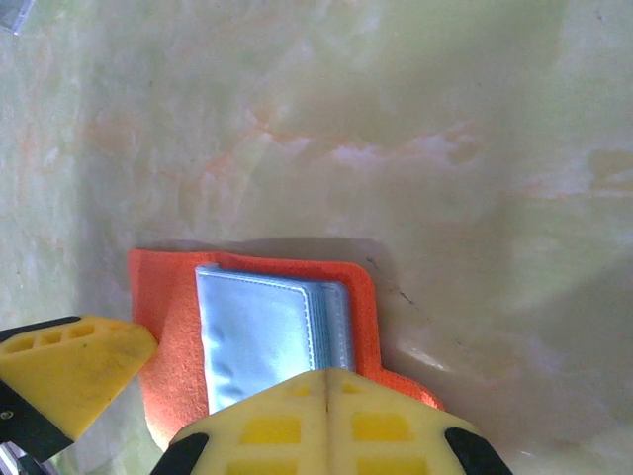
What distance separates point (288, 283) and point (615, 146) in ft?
0.273

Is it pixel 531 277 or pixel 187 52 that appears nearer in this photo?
pixel 531 277

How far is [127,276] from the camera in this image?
0.672ft

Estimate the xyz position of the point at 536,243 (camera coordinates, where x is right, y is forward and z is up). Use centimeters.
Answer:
(4.8, 8.4, -0.1)

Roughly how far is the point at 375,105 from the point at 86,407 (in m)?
0.183

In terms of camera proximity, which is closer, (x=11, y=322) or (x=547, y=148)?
(x=547, y=148)

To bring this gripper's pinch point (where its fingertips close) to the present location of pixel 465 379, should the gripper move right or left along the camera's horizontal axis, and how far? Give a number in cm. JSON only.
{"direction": "right", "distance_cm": 3.6}

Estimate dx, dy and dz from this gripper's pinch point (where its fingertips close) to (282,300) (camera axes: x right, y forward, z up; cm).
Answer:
(-1.3, 2.2, 1.8)

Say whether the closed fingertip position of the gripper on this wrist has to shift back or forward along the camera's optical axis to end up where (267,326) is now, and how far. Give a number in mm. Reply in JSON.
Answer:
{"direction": "forward", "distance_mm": 28}

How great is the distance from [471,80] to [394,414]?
74mm

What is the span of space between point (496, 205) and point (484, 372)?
0.041 meters

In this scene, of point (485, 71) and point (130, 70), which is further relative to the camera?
point (130, 70)

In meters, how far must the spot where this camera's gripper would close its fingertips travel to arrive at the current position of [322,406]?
0.021

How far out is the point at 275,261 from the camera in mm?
131

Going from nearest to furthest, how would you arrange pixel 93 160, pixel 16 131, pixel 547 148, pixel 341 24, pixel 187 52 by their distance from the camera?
pixel 547 148
pixel 341 24
pixel 187 52
pixel 93 160
pixel 16 131

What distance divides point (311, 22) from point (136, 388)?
0.208 metres

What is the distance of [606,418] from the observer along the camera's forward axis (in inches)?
3.15

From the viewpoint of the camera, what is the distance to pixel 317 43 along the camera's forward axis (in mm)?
112

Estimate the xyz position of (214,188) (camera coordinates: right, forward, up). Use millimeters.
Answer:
(-41, 150, 19)

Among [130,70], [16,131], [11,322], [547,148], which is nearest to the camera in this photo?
[547,148]

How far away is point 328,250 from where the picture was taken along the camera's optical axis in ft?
0.391

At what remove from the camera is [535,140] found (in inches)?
3.20

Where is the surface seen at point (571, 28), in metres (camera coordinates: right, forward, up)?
(0.050, 0.075, 0.041)

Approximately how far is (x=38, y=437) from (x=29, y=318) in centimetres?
20.3

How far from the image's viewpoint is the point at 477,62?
0.283 ft

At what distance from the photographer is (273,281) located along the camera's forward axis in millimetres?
118

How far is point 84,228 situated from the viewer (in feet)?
0.760
